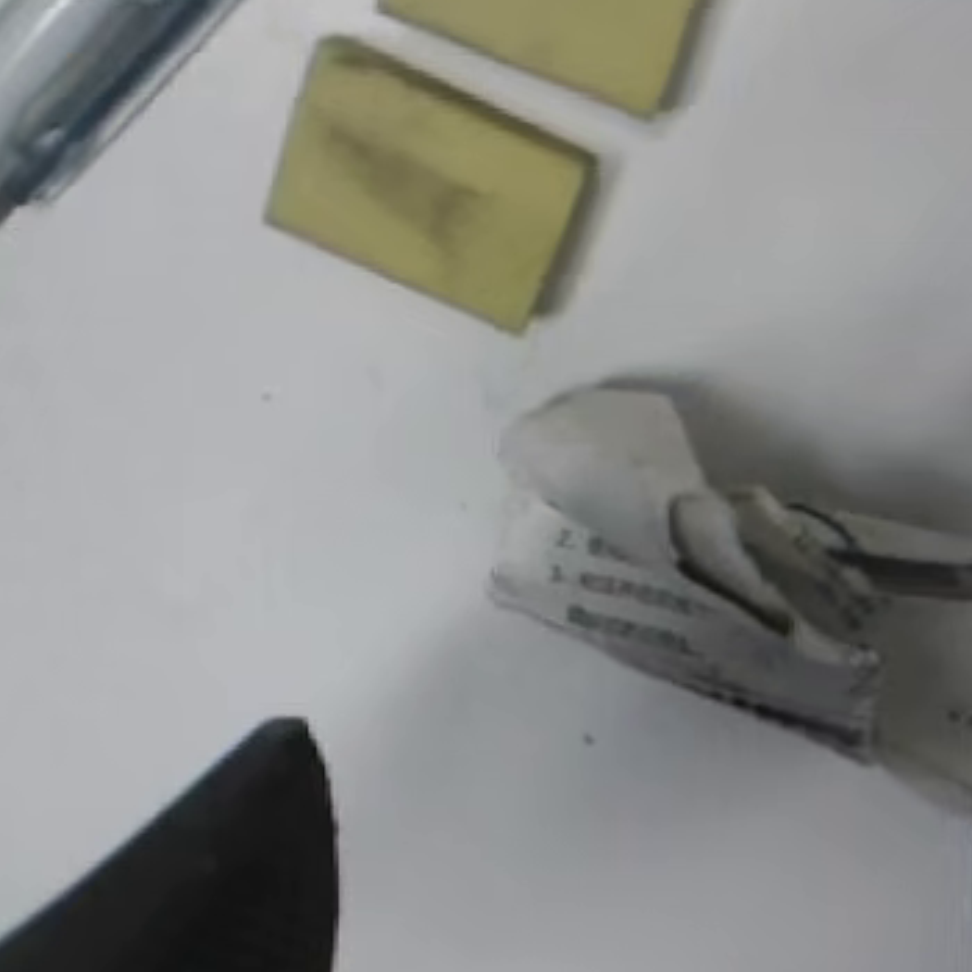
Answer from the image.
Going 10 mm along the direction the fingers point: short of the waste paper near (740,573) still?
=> Yep
